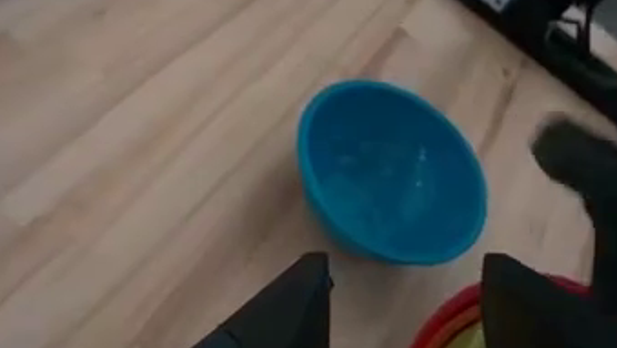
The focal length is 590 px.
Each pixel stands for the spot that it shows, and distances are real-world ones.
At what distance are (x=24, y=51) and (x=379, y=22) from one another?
0.338 meters

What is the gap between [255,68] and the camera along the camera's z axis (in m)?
0.514

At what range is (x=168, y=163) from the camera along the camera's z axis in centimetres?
43.0

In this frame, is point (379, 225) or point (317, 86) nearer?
point (379, 225)

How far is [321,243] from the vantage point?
17.37 inches

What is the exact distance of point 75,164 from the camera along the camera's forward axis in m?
0.403

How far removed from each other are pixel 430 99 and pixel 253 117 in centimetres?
19.6

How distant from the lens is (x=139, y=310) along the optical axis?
0.366 m

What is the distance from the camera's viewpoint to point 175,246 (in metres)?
0.398

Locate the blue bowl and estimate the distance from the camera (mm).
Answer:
[388, 177], 481 mm

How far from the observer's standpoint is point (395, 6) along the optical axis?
2.129ft

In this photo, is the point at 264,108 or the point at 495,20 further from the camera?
the point at 495,20

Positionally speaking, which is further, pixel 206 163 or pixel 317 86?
pixel 317 86

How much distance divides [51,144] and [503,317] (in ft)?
1.229

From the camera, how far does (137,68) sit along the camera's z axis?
46.6 cm

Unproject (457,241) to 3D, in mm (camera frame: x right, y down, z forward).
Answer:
(105, 47, 405)

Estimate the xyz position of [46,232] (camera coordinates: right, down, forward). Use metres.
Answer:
(-0.158, 0.035, 0.372)

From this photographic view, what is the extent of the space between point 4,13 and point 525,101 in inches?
19.94
